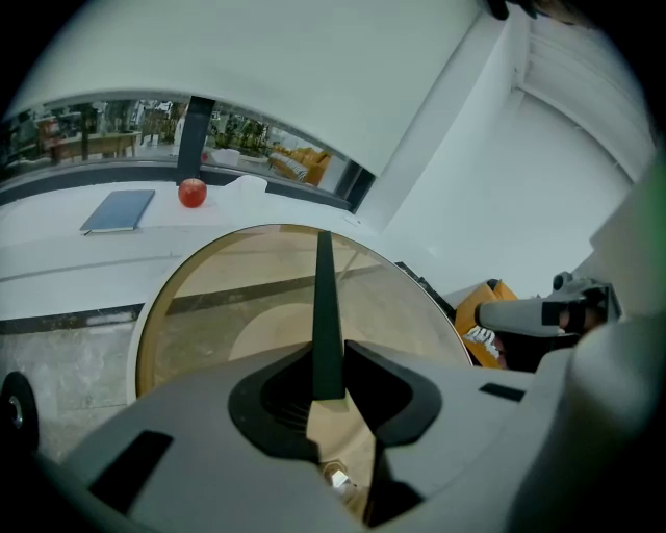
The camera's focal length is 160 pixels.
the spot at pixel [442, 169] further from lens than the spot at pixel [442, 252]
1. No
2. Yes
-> 1
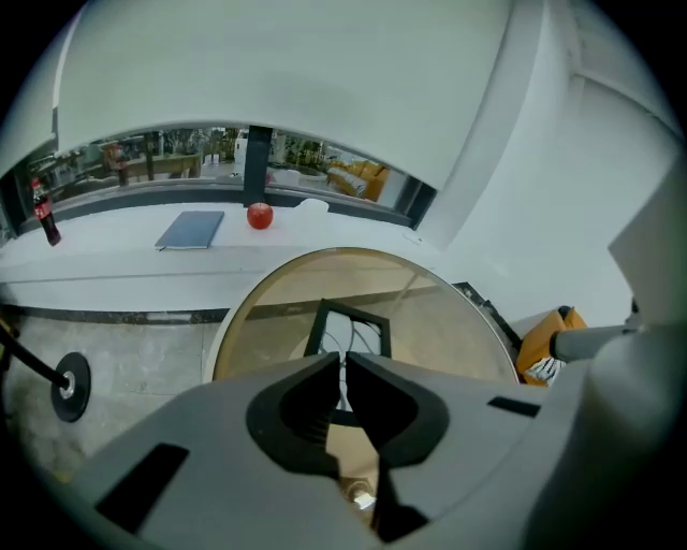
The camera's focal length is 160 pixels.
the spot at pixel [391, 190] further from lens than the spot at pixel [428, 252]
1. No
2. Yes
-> 2
